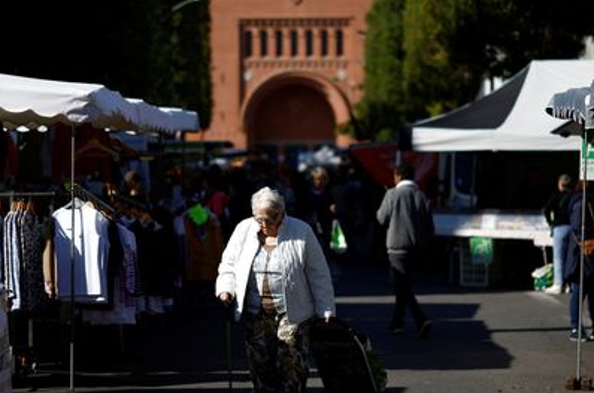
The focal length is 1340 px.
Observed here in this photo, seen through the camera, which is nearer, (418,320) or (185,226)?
(418,320)

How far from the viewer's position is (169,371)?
12.5m

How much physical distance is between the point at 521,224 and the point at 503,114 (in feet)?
5.95

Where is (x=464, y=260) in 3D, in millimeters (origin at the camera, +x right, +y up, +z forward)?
(2768, -1058, 22047)

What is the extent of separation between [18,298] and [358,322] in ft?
19.9

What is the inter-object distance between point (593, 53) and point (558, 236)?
28345 millimetres

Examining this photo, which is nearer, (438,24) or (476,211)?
(476,211)

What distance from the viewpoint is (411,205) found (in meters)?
15.2

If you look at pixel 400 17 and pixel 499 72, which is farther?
pixel 400 17

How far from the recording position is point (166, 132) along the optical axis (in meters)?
18.7

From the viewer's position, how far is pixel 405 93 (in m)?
62.6

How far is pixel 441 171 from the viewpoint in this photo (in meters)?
28.4

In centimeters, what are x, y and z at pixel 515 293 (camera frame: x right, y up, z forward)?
(333, -148, 2036)

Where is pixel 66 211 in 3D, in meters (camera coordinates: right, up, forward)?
(-2.10, -0.14, 12.16)

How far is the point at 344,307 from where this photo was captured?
61.2 feet

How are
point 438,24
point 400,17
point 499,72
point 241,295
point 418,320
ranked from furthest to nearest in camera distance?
point 400,17
point 438,24
point 499,72
point 418,320
point 241,295

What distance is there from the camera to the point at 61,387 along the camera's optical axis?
37.8 ft

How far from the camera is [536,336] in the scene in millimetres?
14880

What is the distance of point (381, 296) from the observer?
2020cm

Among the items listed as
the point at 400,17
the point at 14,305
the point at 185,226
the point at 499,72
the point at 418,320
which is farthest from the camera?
the point at 400,17

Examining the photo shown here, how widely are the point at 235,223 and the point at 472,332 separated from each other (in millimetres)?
8746

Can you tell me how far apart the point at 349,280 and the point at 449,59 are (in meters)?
13.8

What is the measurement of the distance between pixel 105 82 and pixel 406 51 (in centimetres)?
3237
